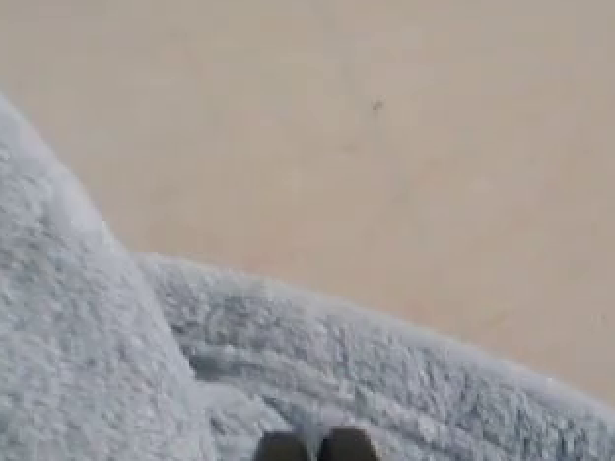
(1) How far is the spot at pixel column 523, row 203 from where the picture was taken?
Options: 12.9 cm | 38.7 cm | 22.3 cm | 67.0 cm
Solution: 22.3 cm
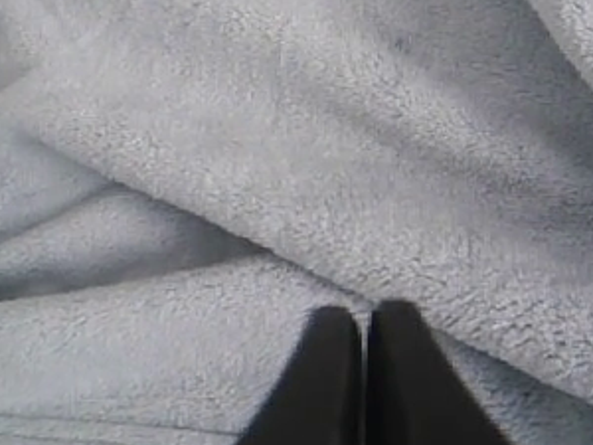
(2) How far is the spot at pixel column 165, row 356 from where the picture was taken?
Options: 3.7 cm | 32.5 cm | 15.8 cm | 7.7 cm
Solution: 32.5 cm
